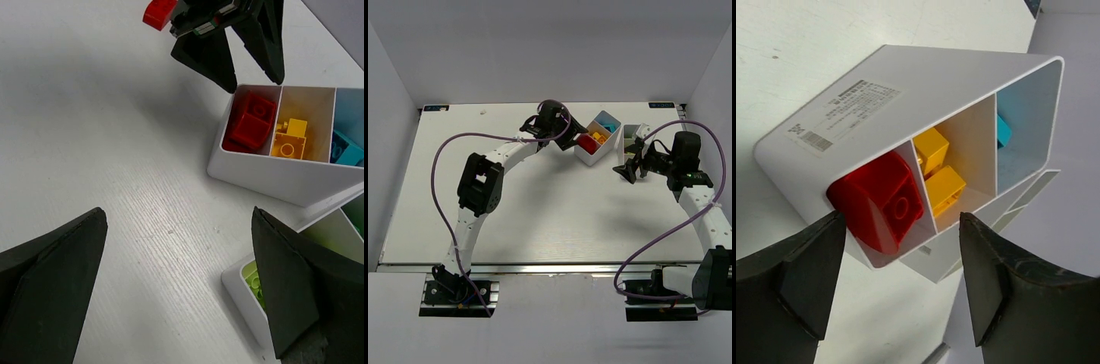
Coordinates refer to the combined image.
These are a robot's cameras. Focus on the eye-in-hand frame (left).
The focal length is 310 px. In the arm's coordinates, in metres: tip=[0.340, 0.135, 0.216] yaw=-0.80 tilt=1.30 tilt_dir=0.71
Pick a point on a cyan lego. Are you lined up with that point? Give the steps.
Cyan lego: pixel (347, 150)
Spot straight below the gripper: (150, 269)
Gap right in the image ≈ 0.182 m
Gap up in the image ≈ 0.106 m
Image right, in the arm's axes = (cos(yaw), sin(yaw)) = (cos(-0.80), sin(-0.80)) = (0.697, -0.717)
Image up, in the arm's axes = (-sin(yaw), cos(yaw)) = (0.717, 0.697)
Move = gap right × image right + gap up × image up = 0.182 × (0.697, -0.717) + 0.106 × (0.717, 0.697) = (0.203, -0.057) m
New position = tip + move = (0.340, 0.135) + (0.203, -0.057) = (0.543, 0.078) m
Length of the move = √(0.203² + (-0.057)²) = 0.211 m
Lined up (within 0.02 m)? 0.211 ≥ 0.02, so no
